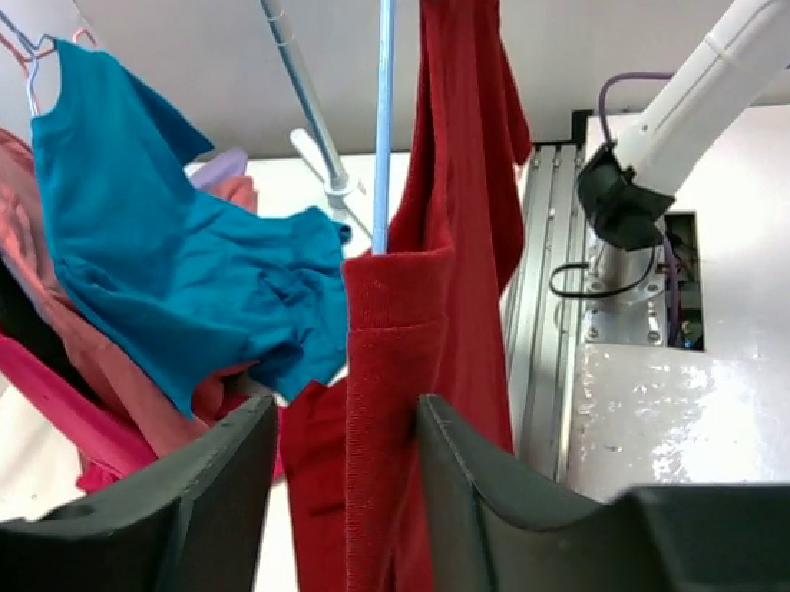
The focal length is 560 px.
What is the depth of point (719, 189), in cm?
68.2
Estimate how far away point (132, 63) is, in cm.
94.0
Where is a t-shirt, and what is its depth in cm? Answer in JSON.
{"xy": [201, 287], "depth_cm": 66.1}
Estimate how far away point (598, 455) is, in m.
0.541
